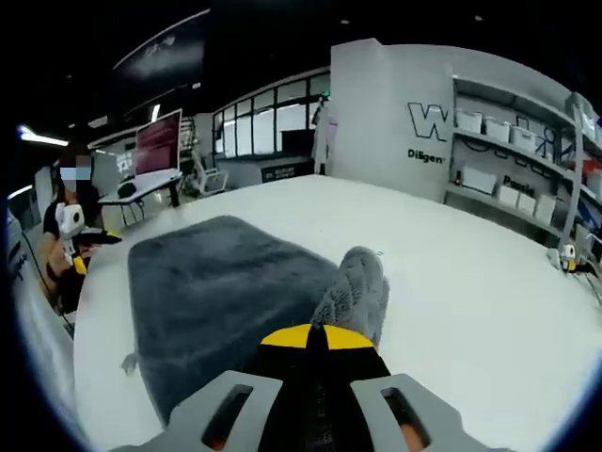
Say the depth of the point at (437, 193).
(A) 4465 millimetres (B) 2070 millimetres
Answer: B
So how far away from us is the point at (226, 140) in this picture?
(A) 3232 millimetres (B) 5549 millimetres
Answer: B
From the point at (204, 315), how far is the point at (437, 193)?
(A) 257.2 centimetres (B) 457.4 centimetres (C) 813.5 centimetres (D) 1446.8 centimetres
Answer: A
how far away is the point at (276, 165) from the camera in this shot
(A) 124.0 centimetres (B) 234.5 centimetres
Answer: B
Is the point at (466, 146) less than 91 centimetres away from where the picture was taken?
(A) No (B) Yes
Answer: A
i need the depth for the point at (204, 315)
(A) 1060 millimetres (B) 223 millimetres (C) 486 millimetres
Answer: B
